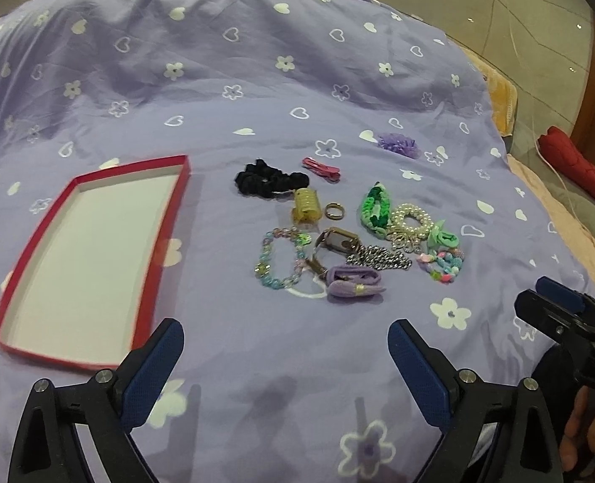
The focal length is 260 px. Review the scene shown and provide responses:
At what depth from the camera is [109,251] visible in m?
0.23

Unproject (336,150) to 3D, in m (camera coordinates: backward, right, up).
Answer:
(-0.400, 0.063, 0.147)

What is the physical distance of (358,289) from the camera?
206 mm

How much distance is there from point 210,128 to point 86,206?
243mm

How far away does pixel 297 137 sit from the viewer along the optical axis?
41.0 centimetres

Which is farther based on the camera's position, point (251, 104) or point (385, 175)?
point (251, 104)

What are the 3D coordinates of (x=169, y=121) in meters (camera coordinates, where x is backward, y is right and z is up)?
(-0.401, -0.233, 0.224)

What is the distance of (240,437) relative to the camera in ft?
0.38

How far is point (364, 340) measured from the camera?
0.593ft

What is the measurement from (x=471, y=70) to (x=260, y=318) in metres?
0.89

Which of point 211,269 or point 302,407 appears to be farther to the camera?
point 211,269

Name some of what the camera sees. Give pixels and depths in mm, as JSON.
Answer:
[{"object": "red tray", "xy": [101, 260], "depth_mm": 219}]

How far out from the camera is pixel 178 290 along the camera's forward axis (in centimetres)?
20.3

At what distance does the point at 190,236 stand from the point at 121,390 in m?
0.21

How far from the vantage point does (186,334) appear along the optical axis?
0.18 metres

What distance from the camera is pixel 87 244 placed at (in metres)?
0.23

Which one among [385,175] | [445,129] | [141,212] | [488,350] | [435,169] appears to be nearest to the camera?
[488,350]

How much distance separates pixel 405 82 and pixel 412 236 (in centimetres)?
48.3
